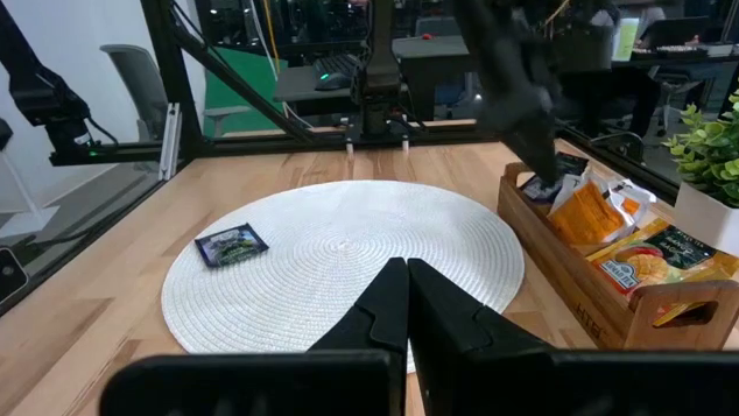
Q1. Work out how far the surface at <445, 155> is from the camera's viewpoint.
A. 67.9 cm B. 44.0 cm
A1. A. 67.9 cm

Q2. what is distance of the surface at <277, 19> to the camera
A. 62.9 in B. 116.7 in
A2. B. 116.7 in

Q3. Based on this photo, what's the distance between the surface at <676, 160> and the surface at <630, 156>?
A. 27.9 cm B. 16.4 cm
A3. A. 27.9 cm

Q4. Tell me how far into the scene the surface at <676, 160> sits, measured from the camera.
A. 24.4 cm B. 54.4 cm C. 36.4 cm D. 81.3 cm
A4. C. 36.4 cm

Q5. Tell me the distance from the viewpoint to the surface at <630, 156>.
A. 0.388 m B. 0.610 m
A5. B. 0.610 m

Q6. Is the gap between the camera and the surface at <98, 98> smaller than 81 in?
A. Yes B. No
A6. B. No

